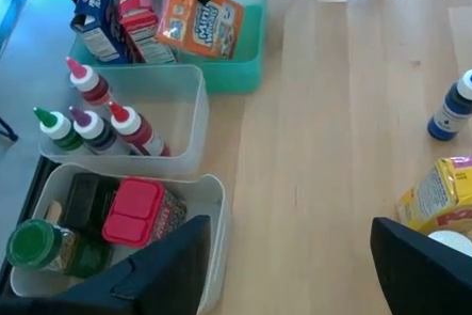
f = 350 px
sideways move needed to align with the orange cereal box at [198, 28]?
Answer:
Left by 0.081m
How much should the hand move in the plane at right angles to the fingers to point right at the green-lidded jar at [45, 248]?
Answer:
Left by 0.198m, down by 0.111m
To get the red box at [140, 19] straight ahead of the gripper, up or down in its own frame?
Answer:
Up
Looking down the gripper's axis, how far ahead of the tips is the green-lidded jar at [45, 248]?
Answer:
0.163m
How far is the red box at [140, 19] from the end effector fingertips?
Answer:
0.368m
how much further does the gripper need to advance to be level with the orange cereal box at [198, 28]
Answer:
0.341m
